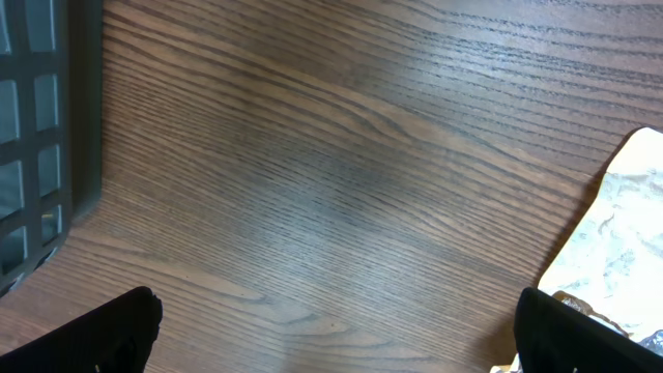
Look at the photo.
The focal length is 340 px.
Compared with pixel (69, 84), is pixel (140, 308) farther from the camera?
1: No
2: Yes
1
Please give distance of pixel (559, 165) from pixel (69, 84).
1: 37.7 centimeters
2: 26.2 centimeters
3: 77.8 centimeters
4: 54.1 centimeters
2
What's the as-the-crow-flies distance from pixel (140, 308) to pixel (205, 350)?
1: 4.8 centimeters
2: 21.8 centimeters
3: 10.2 centimeters
4: 46.5 centimeters
2
Is pixel (381, 235) at a shallower depth than pixel (205, 350)?
1: Yes
2: No
1
If you measured from the camera, how much farther would pixel (44, 307) be than pixel (559, 165)?
1: 19.1 centimeters
2: 10.0 centimeters
3: 5.3 centimeters
4: 36.4 centimeters
2
I want to know how far pixel (584, 119) is from pixel (44, 307).
1: 41.5 centimeters
2: 28.9 centimeters
3: 59.6 centimeters
1
Give me the range from the camera to pixel (584, 119).
1: 72.7 centimeters
2: 17.3 centimeters
3: 35.5 centimeters
2
